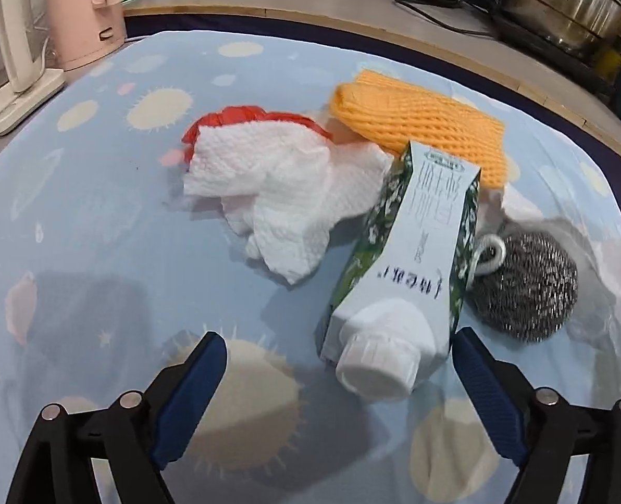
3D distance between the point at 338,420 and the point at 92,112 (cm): 31.6
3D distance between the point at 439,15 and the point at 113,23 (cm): 58.4
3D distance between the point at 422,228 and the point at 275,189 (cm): 6.9
